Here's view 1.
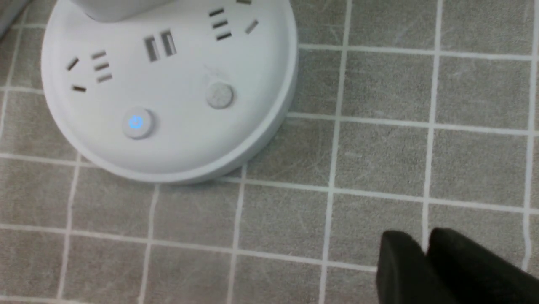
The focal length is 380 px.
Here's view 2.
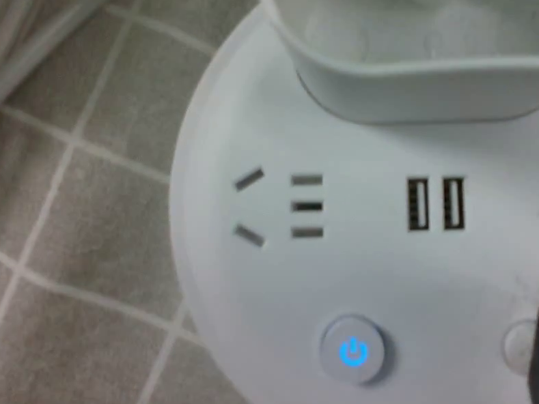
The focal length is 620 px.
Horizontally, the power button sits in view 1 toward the left.
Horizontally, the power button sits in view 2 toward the right.
